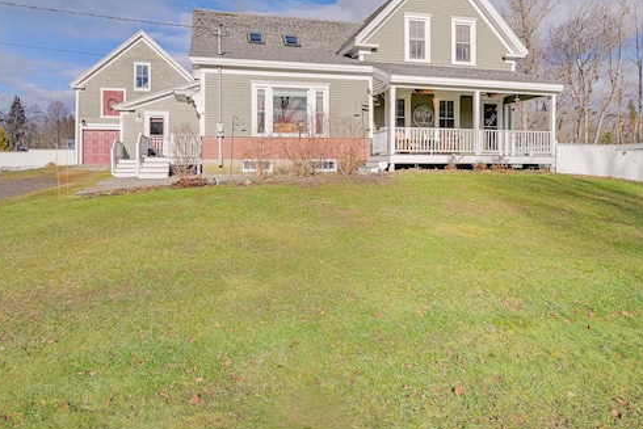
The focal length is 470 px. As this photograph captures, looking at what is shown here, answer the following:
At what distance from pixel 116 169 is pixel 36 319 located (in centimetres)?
1318

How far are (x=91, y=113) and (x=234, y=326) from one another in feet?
99.5

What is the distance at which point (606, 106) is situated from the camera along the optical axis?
123 ft

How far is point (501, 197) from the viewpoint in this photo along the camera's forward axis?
455 inches

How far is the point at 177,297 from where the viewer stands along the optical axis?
5.68m

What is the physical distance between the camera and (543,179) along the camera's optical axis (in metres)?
14.8

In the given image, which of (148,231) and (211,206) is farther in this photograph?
(211,206)

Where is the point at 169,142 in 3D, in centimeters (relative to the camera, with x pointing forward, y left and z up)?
(1765, 574, 274)

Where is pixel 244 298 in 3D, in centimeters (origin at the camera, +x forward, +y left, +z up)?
(564, 92, -100)

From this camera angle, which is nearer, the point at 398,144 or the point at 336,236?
the point at 336,236

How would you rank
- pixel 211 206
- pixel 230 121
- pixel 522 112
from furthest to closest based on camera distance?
pixel 522 112
pixel 230 121
pixel 211 206

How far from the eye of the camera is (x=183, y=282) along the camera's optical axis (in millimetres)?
6125

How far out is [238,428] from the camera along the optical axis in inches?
133

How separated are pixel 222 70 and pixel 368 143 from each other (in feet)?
19.1

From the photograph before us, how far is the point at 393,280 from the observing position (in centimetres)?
623

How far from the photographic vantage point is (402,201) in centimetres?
1077

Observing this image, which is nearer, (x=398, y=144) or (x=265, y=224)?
(x=265, y=224)

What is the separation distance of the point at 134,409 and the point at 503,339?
11.3 feet

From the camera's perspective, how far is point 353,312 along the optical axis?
17.3 ft

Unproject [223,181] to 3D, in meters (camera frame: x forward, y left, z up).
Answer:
(13.92, 2.91, 0.98)

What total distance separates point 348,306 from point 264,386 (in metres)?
1.74

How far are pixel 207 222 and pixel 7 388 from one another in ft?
17.7

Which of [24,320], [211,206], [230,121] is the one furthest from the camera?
[230,121]
